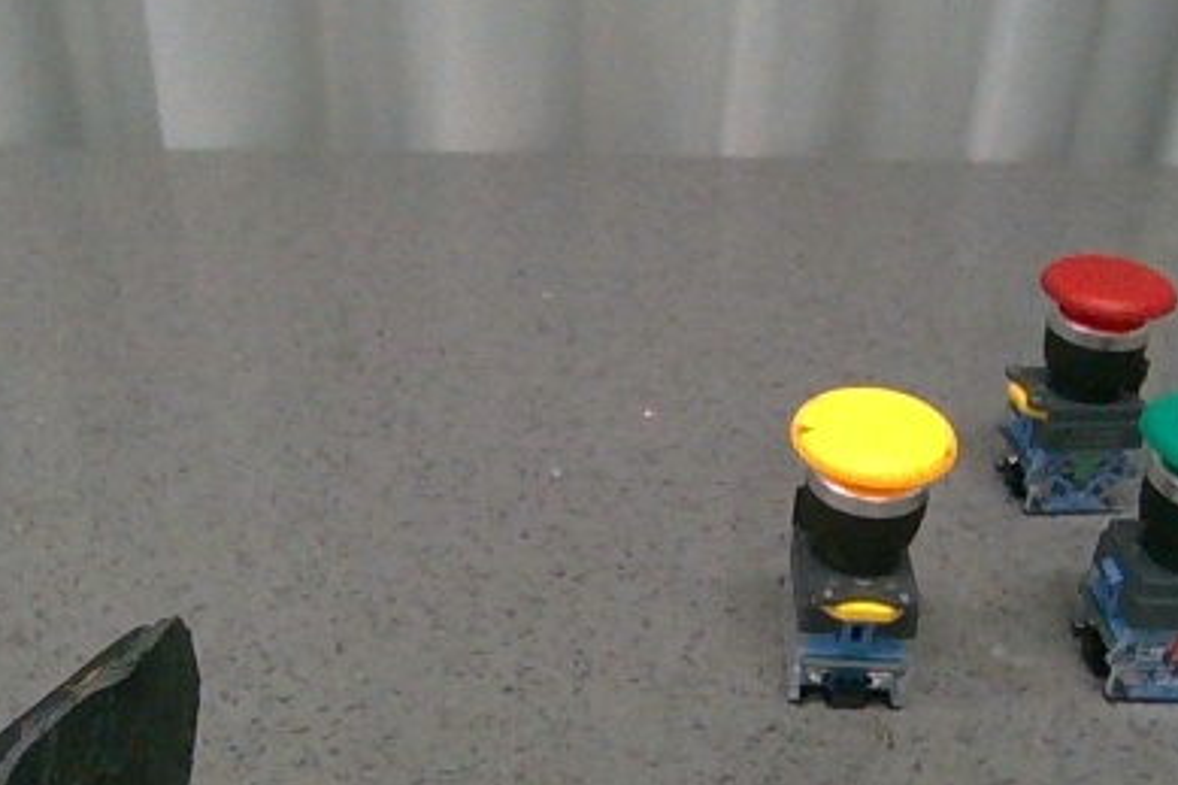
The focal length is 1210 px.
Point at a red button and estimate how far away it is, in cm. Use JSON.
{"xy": [1106, 292], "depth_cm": 35.1}
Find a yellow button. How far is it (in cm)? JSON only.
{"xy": [864, 437], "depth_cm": 28.0}
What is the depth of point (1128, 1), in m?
0.657
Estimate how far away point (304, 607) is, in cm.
33.7
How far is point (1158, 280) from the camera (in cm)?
35.9
